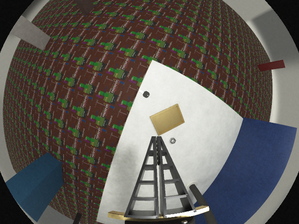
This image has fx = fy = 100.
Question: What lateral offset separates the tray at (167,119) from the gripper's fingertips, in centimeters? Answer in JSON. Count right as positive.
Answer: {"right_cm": 7.2}

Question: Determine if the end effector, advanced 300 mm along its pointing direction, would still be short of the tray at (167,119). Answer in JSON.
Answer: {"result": false}

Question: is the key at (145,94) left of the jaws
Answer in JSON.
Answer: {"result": true}

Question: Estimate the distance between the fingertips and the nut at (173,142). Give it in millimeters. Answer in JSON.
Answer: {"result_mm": 347}

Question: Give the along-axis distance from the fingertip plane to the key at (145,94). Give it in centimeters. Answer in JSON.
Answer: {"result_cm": 27.7}

